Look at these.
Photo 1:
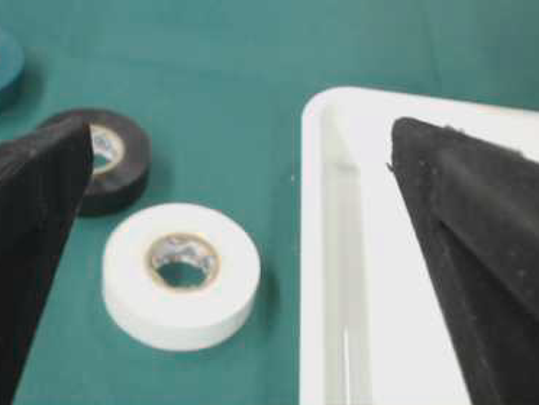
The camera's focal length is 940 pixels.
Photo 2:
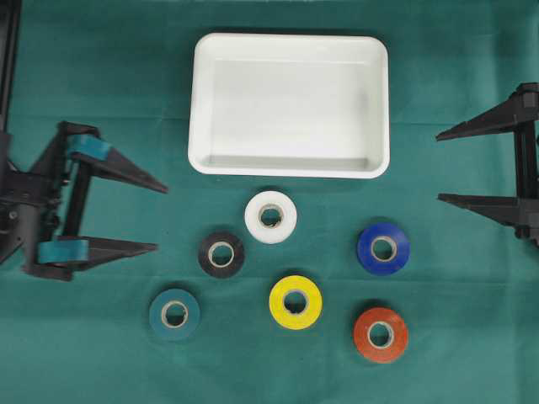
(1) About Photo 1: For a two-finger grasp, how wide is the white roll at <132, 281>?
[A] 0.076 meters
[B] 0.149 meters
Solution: A
